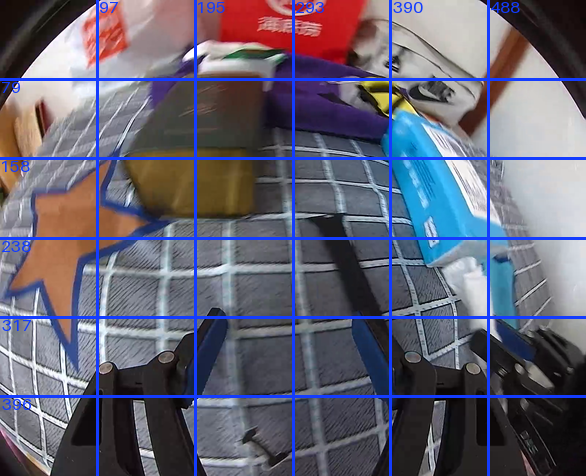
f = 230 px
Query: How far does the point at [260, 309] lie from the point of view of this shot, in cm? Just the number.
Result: 12.8
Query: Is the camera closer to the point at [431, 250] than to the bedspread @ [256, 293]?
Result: no
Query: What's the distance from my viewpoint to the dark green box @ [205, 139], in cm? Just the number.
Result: 9.7
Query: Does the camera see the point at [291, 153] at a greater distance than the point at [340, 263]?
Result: yes
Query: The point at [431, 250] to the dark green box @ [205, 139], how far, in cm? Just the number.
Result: 17.8
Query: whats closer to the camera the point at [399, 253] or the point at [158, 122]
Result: point at [158, 122]
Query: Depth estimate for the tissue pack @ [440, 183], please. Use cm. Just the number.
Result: 14.3
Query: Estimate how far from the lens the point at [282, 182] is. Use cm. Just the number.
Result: 17.3
